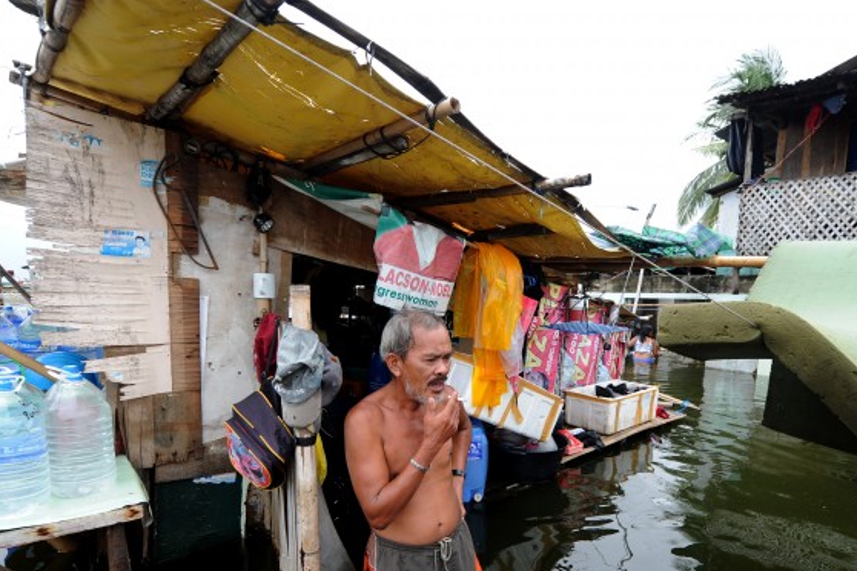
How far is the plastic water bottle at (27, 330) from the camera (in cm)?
378.9
